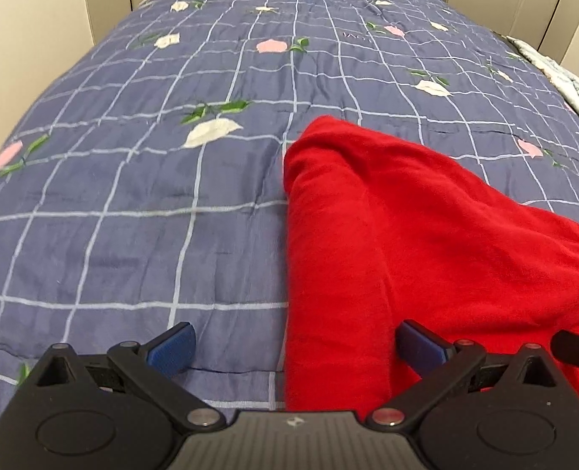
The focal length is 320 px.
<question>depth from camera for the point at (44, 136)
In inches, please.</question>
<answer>9.4 inches</answer>
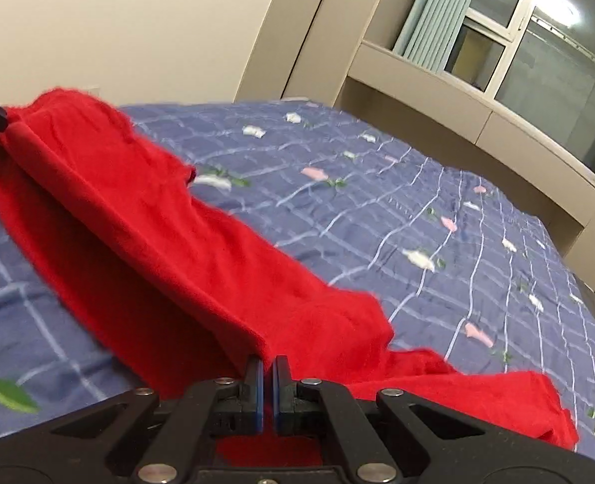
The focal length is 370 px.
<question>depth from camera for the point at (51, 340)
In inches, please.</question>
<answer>7.1 inches</answer>
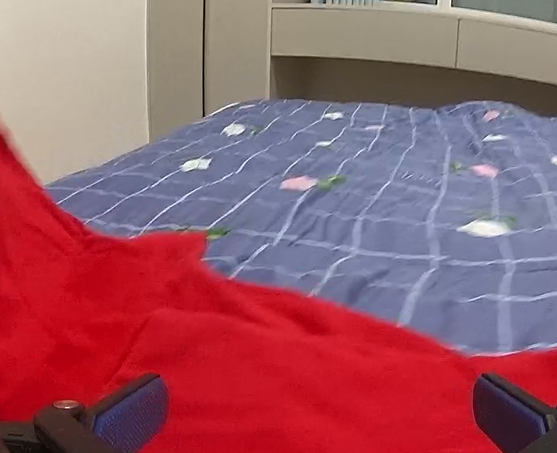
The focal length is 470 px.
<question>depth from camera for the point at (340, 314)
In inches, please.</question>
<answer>9.7 inches</answer>
